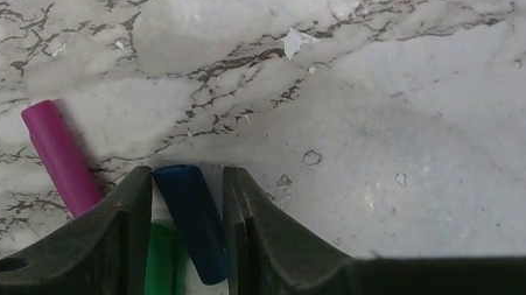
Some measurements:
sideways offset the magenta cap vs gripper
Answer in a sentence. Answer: The sideways correction needed to align the end effector with the magenta cap is 4.4 cm to the left.
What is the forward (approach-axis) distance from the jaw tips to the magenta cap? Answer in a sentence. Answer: The approach-axis offset between the TCP and the magenta cap is 1.0 cm.
